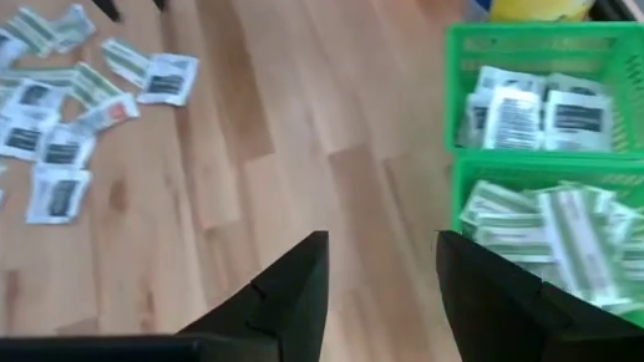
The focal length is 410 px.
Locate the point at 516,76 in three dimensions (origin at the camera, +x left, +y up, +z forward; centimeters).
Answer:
(-17.1, 9.2, 34.0)

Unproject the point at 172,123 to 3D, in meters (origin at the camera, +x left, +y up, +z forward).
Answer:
(0.144, 0.056, 0.401)

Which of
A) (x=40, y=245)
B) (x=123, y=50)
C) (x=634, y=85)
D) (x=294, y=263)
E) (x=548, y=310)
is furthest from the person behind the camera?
(x=123, y=50)

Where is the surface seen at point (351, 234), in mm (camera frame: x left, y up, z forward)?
(-25, -44, 334)

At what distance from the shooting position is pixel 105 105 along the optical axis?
41.8cm

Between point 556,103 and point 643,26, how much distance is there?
0.08m

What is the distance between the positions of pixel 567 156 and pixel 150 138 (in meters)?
0.36

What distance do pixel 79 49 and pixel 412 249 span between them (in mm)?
411

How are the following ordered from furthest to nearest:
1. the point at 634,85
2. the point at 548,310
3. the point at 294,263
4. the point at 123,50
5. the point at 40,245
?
1. the point at 123,50
2. the point at 40,245
3. the point at 634,85
4. the point at 294,263
5. the point at 548,310

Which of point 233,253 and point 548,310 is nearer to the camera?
point 548,310

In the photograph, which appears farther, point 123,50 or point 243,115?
point 123,50

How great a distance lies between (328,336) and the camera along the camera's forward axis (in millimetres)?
312

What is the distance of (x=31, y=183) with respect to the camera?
1.329 ft

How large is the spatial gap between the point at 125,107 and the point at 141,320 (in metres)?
0.21

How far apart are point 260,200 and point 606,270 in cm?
26.3

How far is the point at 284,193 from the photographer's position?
1.171 ft

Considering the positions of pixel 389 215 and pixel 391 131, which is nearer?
pixel 389 215

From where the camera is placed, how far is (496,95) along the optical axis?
30.1 centimetres

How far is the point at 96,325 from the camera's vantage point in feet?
1.15

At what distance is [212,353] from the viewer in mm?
38

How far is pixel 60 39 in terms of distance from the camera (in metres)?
0.46

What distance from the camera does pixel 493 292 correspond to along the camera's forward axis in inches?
2.78

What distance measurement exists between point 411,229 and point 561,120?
15.0cm
